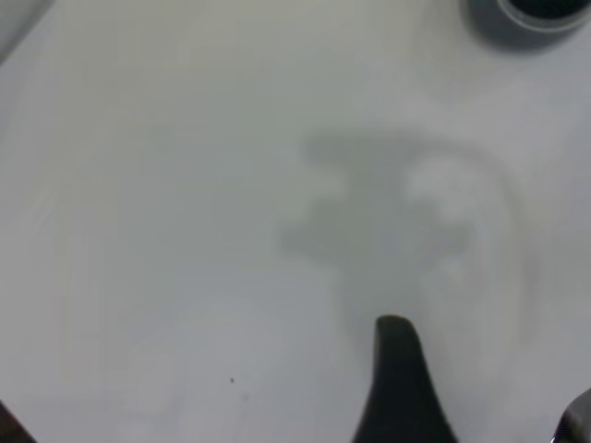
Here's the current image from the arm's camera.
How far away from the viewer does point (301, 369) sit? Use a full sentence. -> Point (301, 369) sits 55.3 cm from the camera.
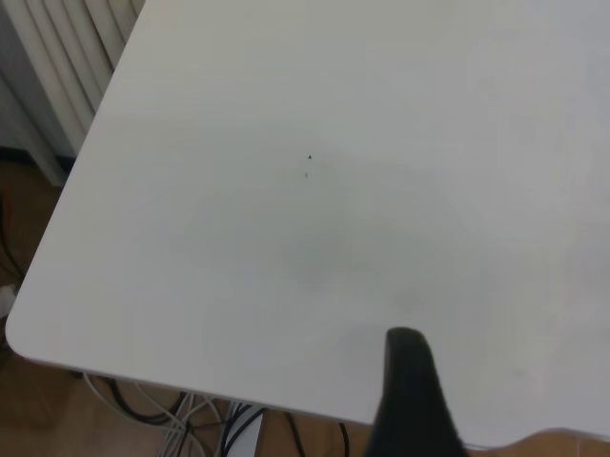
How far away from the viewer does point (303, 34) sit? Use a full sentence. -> Point (303, 34) sits 64.8 cm from the camera.
